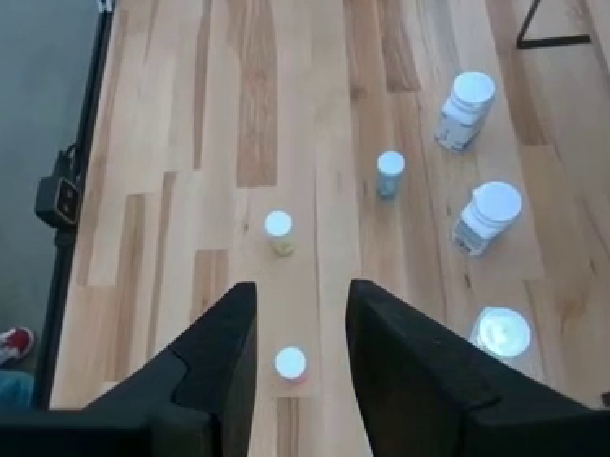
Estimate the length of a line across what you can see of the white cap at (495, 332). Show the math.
Physical size ≈ 4.1 cm
Endpoints: (477, 332), (531, 332)
Size in the image = 531 - 477 = 54 px
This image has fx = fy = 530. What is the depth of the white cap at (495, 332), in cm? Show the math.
Depth = focal length * physical size / size in the image = 530 * 4.1 / 54 = 40.2 cm
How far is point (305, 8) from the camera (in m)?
0.705
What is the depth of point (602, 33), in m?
0.441
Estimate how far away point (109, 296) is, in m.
0.575
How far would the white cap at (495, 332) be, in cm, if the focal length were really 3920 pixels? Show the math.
Depth = focal length * physical size / size in the image = 3920 * 4.1 / 54 = 297.6 cm
